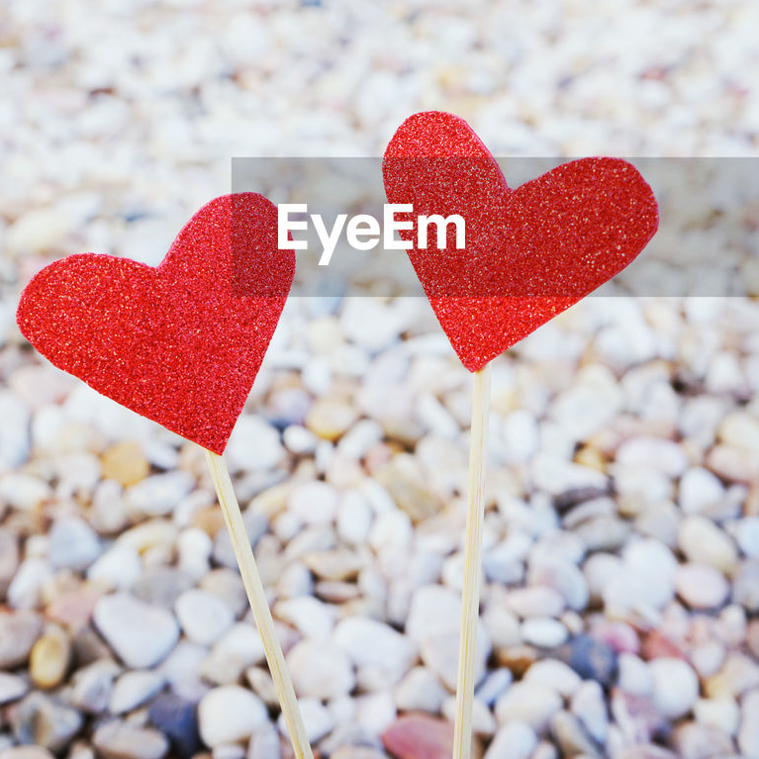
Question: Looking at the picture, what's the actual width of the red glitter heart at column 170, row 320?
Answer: 5 cm

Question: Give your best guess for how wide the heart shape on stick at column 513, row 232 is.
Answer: 5 cm

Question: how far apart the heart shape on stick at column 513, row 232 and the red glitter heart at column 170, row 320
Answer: 7 cm

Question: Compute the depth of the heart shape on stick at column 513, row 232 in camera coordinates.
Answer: 25 cm

